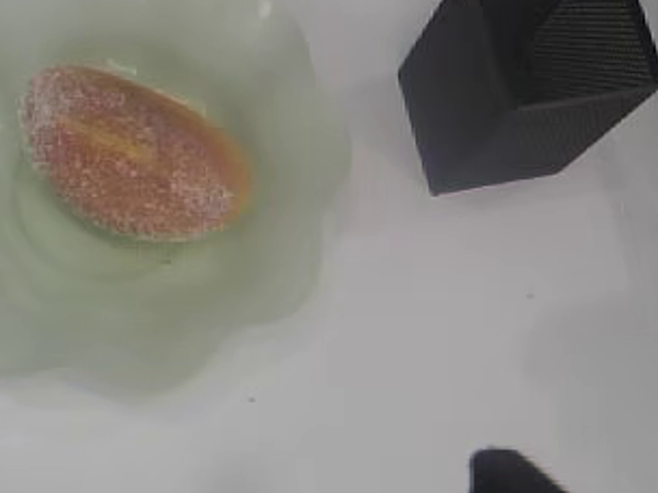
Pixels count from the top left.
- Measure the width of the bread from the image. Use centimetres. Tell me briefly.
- The breadth of the bread is about 6.6 centimeters.
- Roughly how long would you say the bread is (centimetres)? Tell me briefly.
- In the real world, the longest dimension of the bread is about 10.9 centimeters.
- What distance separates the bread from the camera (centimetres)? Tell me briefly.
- The range from the camera to the bread is 46.5 centimeters.
